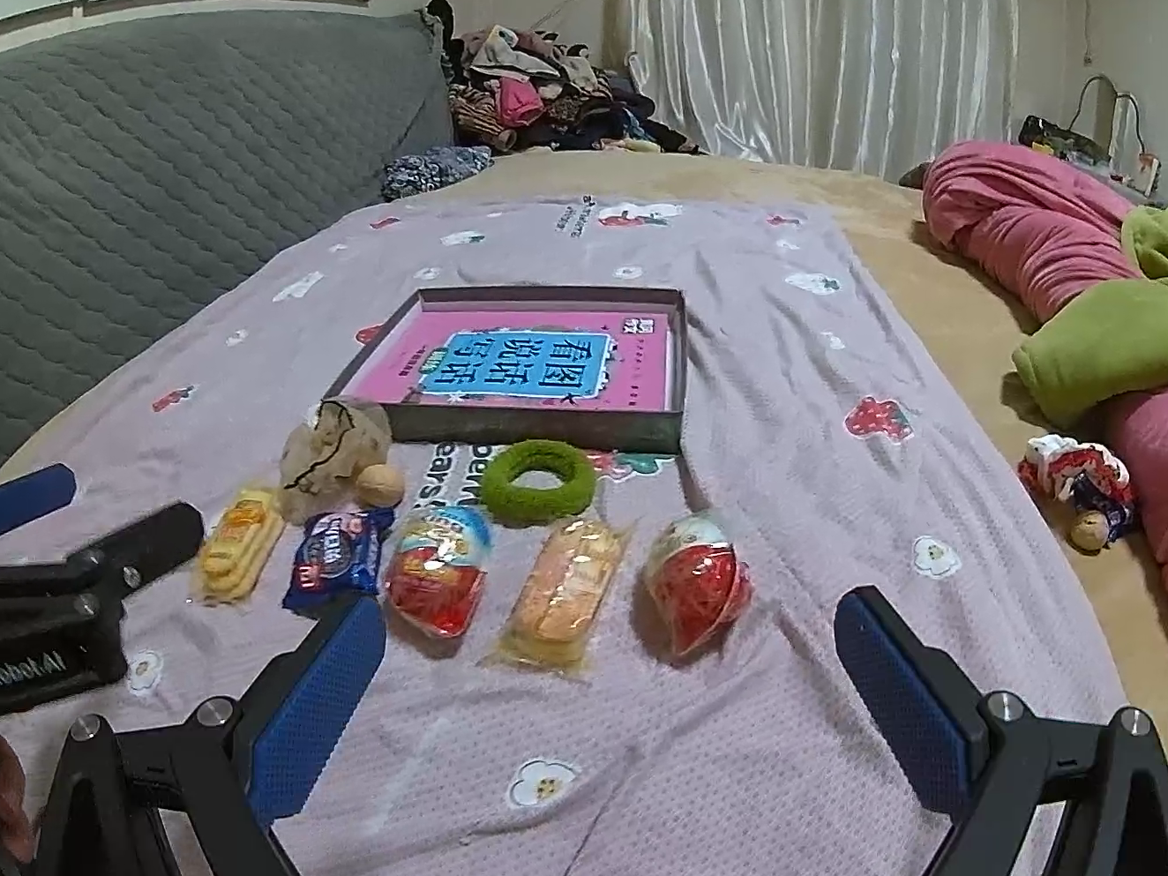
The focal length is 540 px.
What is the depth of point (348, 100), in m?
1.080
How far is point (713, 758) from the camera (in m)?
0.214
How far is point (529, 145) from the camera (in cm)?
176.8
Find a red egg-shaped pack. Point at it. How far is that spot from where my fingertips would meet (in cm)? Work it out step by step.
Where the fingertips would meet: at (618, 585), depth ≈ 12.9 cm
Red egg-shaped pack: at (699, 585), depth ≈ 25.1 cm
Forward = object depth - fingertip depth = 25.1 - 12.9 = 12.2 cm
Right of the fingertips ≈ 4.0 cm
Down from the fingertips ≈ 3.5 cm
Distance = √(forward² + right² + down²) = √(12.2² + 4.0² + 3.5²) = 13.3 cm
